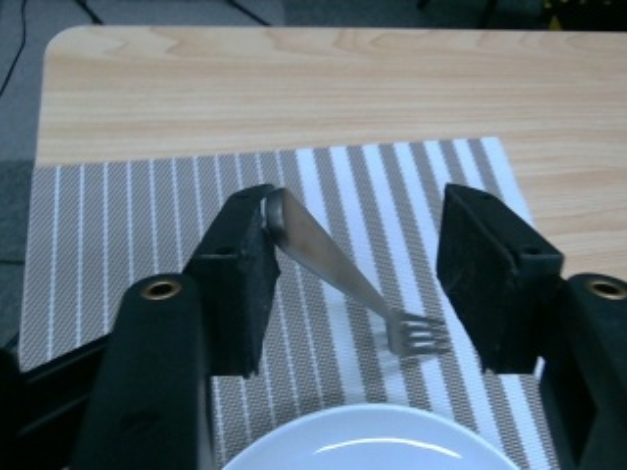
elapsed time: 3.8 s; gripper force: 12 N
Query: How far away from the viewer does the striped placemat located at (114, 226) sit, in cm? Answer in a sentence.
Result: The z-distance from the camera to the striped placemat located at (114, 226) is 24.1 cm.
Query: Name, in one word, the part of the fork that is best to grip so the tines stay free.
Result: Handle
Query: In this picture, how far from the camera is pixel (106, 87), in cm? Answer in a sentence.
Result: Seen from the camera, pixel (106, 87) lies at a depth of 27.7 cm.
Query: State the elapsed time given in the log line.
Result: 3.8 seconds
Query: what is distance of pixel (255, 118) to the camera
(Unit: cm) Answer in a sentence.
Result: The range from the camera to pixel (255, 118) is 28.2 cm.
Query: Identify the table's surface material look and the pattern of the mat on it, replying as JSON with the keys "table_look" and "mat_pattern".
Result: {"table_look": "light wood grain", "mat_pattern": "stripes"}
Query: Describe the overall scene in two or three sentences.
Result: A black two-fingered gripper is positioned above a table, with a metal fork between its open fingers. The table has a light wood-look top and a grey and white striped placemat, and part of a white plate shows at the bottom of the view. Dark flooring is visible beyond the table.
